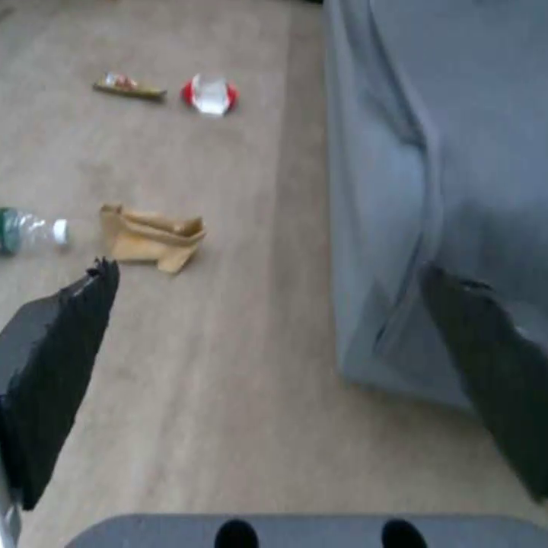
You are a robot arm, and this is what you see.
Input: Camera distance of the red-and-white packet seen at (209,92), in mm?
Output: ~1001 millimeters
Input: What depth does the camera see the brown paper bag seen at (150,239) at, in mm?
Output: ~669 millimeters
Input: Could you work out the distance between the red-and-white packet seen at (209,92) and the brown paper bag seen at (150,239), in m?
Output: ~0.469 meters
